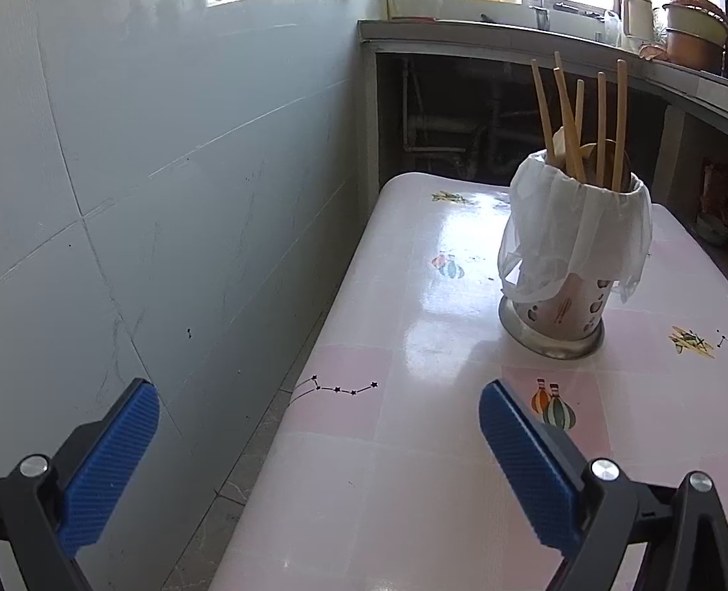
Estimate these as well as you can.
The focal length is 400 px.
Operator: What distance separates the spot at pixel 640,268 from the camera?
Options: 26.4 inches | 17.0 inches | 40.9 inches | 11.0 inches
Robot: 11.0 inches
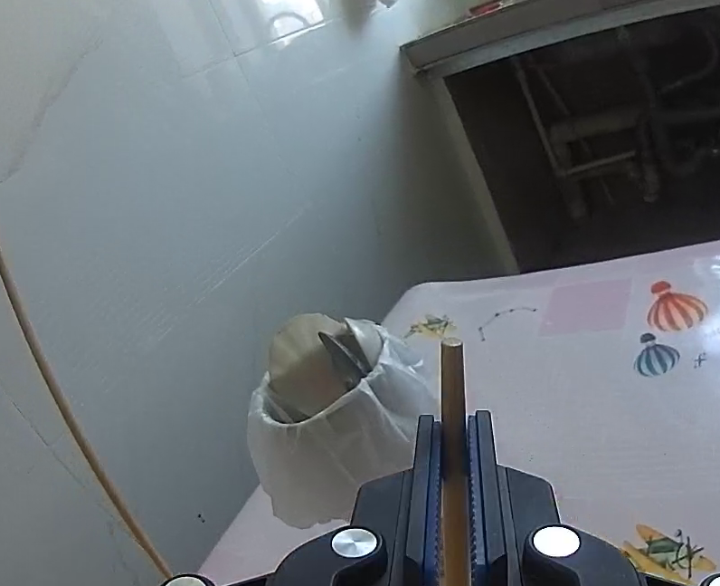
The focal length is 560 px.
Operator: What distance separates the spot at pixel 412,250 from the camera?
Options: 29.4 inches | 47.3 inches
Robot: 47.3 inches
